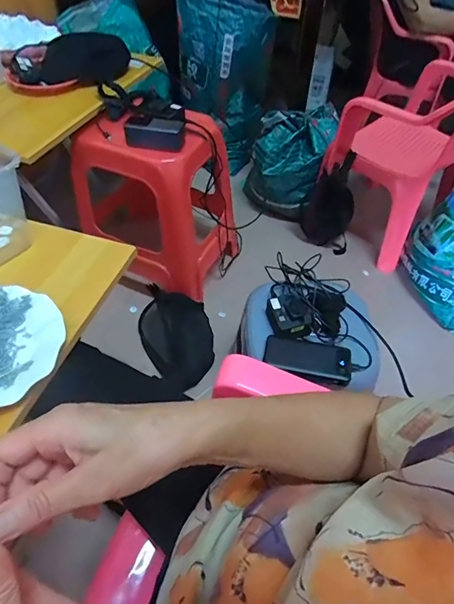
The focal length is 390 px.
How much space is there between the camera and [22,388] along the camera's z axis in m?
0.452

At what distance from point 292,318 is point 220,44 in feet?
3.030

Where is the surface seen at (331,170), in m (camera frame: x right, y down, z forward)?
(0.315, -0.399, 1.181)

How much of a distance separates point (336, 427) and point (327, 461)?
3.0 centimetres

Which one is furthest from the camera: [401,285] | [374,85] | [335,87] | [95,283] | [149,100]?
[335,87]

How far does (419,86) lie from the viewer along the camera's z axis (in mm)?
1293

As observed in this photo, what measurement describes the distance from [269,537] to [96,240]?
487 mm

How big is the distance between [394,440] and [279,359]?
0.423 meters

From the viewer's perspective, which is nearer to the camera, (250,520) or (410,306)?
(250,520)

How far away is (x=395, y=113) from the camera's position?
0.910 metres

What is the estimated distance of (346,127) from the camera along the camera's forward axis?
105.2 centimetres

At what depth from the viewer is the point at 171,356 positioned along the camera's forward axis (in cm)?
103.9

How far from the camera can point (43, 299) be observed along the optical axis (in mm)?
531

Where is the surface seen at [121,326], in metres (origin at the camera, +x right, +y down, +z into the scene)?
(-0.311, 0.071, 1.152)

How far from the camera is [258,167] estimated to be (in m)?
1.277

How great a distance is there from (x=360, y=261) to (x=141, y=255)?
0.708m

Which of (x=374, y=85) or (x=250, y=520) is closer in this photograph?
(x=250, y=520)

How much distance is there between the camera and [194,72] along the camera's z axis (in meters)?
1.280

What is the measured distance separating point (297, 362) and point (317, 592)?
48.6cm

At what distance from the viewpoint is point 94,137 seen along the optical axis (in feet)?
2.952

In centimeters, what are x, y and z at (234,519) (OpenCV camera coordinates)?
(0.7, 20.7, 37.1)

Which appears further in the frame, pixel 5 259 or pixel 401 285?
pixel 401 285

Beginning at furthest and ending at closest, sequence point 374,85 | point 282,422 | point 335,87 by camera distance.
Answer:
point 335,87 → point 374,85 → point 282,422
